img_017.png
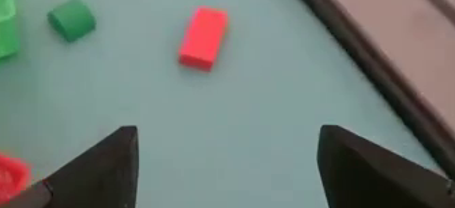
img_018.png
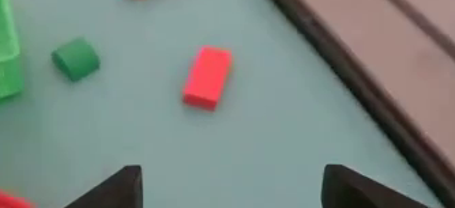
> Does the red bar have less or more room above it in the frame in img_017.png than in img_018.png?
Less.
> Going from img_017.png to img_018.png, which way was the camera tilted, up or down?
Up.
